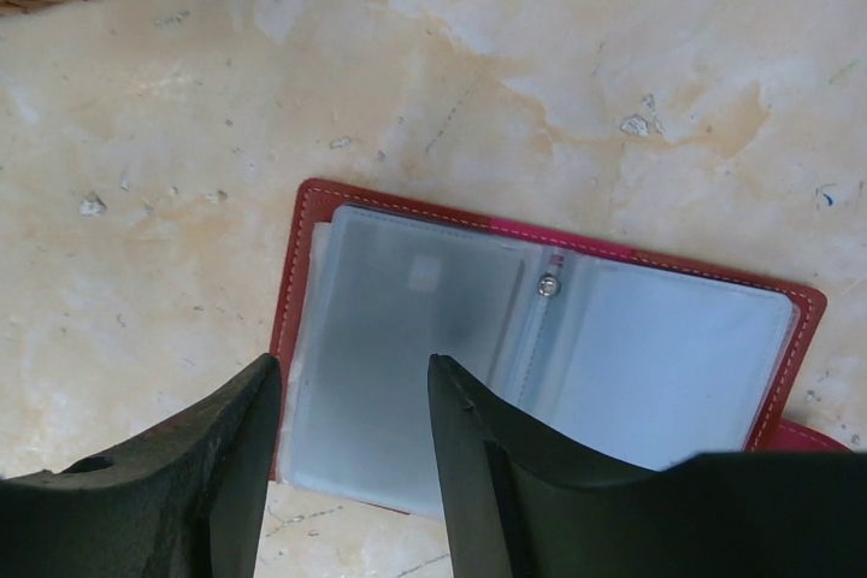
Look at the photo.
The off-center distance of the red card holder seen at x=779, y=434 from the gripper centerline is 13.0 centimetres to the right.
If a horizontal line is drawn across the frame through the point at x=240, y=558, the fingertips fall above it.
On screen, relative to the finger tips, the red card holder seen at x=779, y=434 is lower.
